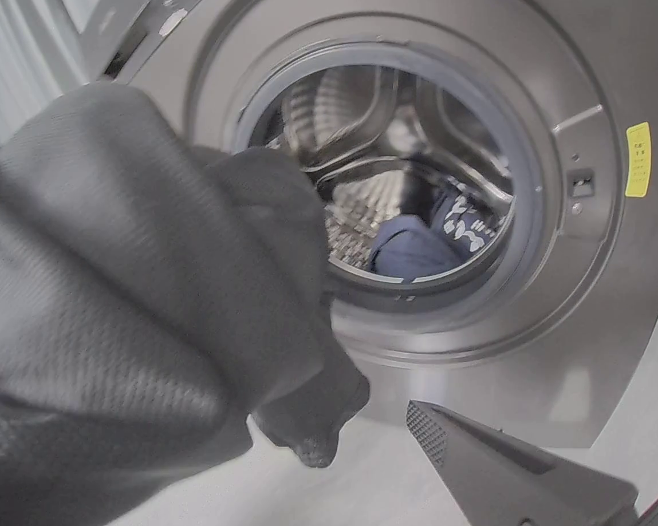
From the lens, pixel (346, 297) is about 416mm away.
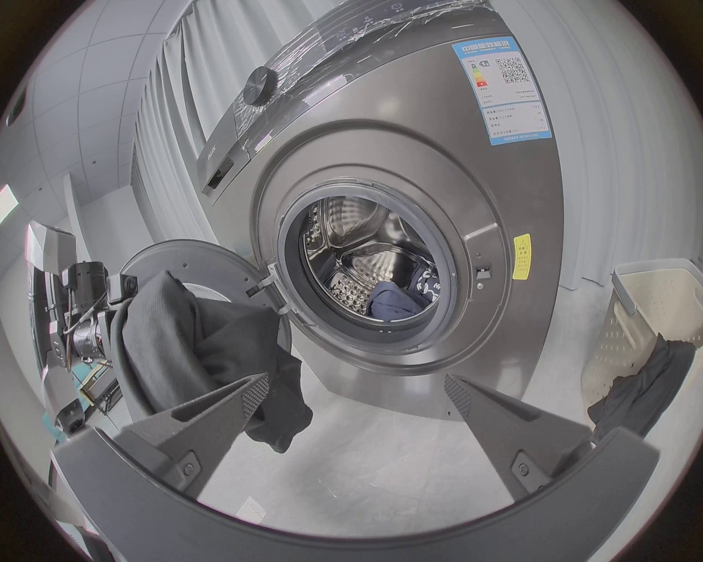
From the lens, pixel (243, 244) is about 392mm away.
